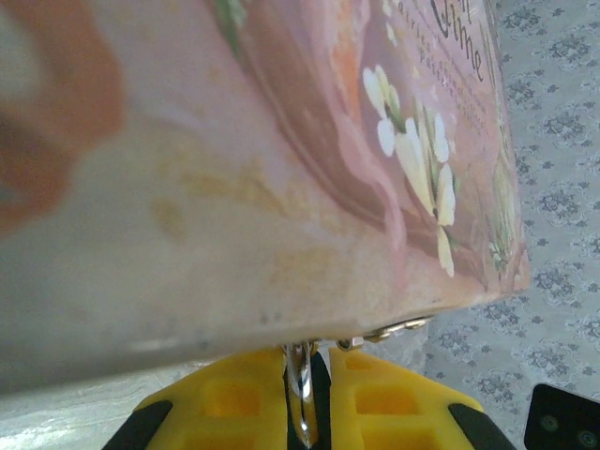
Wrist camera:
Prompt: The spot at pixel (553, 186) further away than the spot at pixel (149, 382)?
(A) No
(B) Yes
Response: (B) Yes

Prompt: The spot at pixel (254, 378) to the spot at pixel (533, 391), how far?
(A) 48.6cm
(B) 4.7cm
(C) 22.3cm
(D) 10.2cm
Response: (C) 22.3cm

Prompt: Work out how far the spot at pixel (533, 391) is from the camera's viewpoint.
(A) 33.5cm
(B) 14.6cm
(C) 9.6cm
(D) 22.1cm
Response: (D) 22.1cm

